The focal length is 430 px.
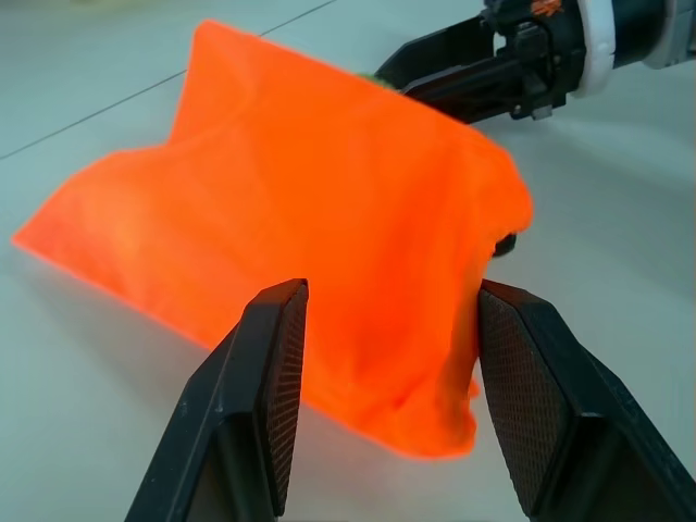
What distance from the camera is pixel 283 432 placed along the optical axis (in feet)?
0.235

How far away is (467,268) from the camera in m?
0.095

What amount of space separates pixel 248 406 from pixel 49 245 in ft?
0.512

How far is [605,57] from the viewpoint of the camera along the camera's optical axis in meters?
0.187

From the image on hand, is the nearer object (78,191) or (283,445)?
(283,445)

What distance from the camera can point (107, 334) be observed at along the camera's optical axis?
0.159m

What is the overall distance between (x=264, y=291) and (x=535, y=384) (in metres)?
0.052

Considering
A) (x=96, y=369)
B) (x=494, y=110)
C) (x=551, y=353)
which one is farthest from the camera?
(x=494, y=110)

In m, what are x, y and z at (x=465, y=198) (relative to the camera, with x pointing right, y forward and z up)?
(0.028, 0.103, 0.015)

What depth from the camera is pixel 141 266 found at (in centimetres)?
15.6

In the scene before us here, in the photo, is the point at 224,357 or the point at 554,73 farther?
the point at 554,73

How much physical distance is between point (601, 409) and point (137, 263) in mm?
150

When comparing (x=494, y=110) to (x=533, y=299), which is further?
(x=494, y=110)

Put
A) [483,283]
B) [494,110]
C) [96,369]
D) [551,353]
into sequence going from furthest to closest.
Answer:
[494,110]
[96,369]
[483,283]
[551,353]

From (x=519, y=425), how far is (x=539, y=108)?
0.181 metres

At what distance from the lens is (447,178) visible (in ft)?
0.353

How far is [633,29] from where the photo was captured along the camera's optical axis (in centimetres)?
18.6

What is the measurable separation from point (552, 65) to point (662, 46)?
0.170 ft

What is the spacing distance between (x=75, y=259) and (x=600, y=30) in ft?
0.778

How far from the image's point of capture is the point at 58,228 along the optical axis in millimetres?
171

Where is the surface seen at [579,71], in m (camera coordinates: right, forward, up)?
(0.105, 0.194, 0.087)

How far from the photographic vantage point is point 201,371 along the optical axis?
0.069 metres

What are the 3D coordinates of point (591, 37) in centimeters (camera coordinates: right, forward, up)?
(10.5, 18.4, 9.8)
